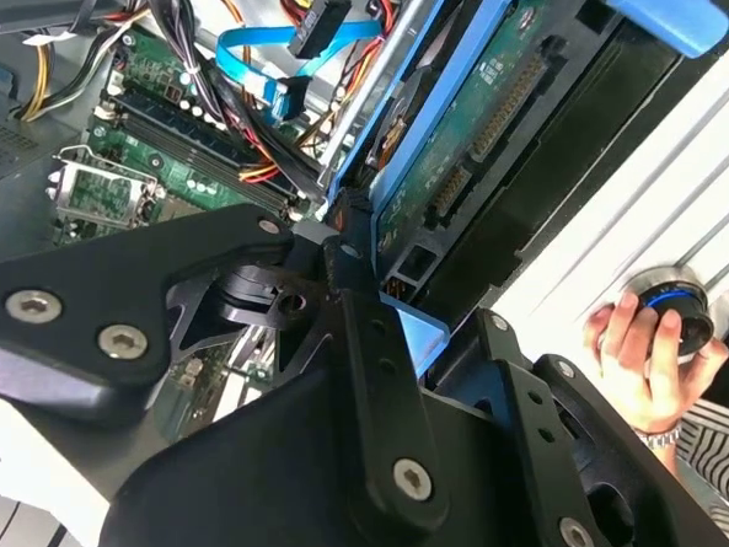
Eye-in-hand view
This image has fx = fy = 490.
what is distance of point (381, 9) to the camera
9.5 in
Camera distance of point (173, 230)?
3.6 in
Roughly how far is point (424, 459) from point (497, 133) in the actual scene?
2.8 in
Range to point (319, 1)?
6.4 in
Estimate depth: point (497, 133).
4.1 in
Estimate the camera's range to point (111, 280).
2.9 in
